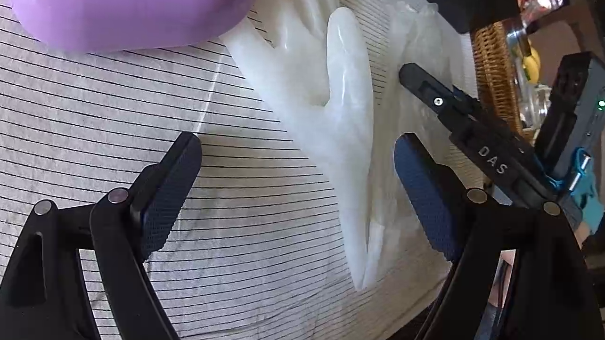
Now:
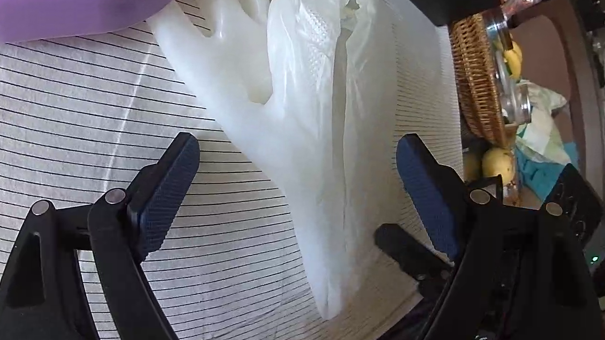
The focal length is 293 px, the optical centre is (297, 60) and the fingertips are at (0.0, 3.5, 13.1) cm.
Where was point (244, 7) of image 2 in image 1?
[304, 21]
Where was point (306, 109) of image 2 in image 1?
[359, 112]
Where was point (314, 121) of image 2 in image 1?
[365, 123]
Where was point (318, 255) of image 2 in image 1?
[357, 243]
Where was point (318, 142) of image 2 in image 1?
[367, 141]
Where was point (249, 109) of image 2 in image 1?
[309, 111]
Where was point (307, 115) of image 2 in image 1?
[360, 117]
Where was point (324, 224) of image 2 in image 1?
[364, 215]
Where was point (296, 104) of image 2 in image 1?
[350, 107]
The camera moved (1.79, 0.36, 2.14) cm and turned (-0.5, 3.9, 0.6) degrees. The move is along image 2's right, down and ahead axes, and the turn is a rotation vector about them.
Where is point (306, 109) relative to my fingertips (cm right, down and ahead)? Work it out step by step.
Same point in image 1: (359, 112)
Lens distortion: small
With the camera's turn undone = (359, 112) rotated by (0.5, -3.9, -0.6) degrees = (339, 108)
Parallax in x = 339 - 306 = 33 px
Pixels from centre = 339 - 297 = 42 px
Depth = (focal length * move right - pixels from centre * move ahead) / parallax = (293 * 1.79 - 42 * 2.14) / 33 = (524.47 - 89.88) / 33 = 434.59 / 33 = 13.2 cm
Right of the camera = (x - centre x) * depth / focal length = (306 - 297) * 13.2 / 293 = 0.4 cm
Down from the camera = (y - centre y) * depth / focal length = (109 - 60) * 13.2 / 293 = 2.2 cm
Offset = (right, down, depth) - fingertips = (0.4, 2.2, 13.2) - (0.0, 3.5, 13.1) = (0.4, -1.3, 0.1) cm
If I closed now, would that point be between the fingertips? maybe
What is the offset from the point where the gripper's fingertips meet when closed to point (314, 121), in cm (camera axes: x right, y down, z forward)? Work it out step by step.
Same point in image 1: (365, 123)
Lens distortion: small
With the camera's turn undone = (365, 123) rotated by (0.5, -3.9, -0.6) degrees = (345, 119)
Parallax in x = 345 - 314 = 31 px
Pixels from centre = 345 - 297 = 48 px
Depth = (focal length * move right - pixels from centre * move ahead) / parallax = (293 * 1.79 - 48 * 2.14) / 31 = (524.47 - 102.72) / 31 = 421.75 / 31 = 13.6 cm
Right of the camera = (x - centre x) * depth / focal length = (314 - 297) * 13.6 / 293 = 0.8 cm
Down from the camera = (y - centre y) * depth / focal length = (121 - 60) * 13.6 / 293 = 2.8 cm
Offset = (right, down, depth) - fingertips = (0.8, 2.8, 13.6) - (0.0, 3.5, 13.1) = (0.8, -0.7, 0.5) cm
If I closed now, would that point be between the fingertips? maybe
